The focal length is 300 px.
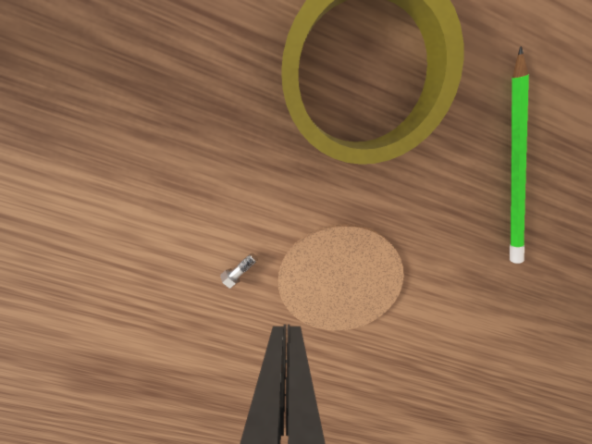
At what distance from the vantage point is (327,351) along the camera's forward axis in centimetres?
26.9

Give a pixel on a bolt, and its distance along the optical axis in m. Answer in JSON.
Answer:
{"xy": [234, 273], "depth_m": 0.222}

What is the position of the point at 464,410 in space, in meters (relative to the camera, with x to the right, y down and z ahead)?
(0.170, 0.190, 0.307)

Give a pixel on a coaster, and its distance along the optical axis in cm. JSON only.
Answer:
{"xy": [340, 277], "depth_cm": 23.2}

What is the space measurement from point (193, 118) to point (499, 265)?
0.804 ft

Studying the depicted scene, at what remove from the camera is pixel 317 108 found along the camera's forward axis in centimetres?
18.5

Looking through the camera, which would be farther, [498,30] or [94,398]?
[94,398]

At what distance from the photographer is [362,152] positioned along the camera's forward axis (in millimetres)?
173

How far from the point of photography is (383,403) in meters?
0.30

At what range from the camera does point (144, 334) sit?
0.841 ft

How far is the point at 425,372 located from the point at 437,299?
0.277 ft

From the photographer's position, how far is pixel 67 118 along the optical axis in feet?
0.60

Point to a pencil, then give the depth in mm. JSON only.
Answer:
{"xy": [518, 156], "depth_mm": 192}

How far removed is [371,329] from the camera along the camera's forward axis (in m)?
0.26

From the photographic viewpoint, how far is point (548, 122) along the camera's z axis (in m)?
0.19

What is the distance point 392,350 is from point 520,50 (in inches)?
9.27

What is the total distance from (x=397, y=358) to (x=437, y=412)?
92 millimetres

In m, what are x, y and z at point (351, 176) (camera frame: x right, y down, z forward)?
(0.037, -0.031, 0.203)

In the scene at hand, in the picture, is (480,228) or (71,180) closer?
(71,180)

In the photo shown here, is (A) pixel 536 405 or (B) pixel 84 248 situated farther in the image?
(A) pixel 536 405
